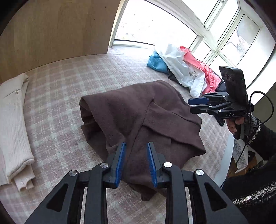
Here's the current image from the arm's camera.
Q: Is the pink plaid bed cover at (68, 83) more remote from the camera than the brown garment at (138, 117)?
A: yes
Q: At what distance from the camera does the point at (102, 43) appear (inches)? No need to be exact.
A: about 13 inches
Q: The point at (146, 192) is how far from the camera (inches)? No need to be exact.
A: about 5 inches
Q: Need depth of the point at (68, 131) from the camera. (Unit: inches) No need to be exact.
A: about 7 inches
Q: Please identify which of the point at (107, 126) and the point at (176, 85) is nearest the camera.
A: the point at (107, 126)
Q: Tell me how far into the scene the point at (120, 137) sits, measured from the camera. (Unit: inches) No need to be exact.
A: about 5 inches
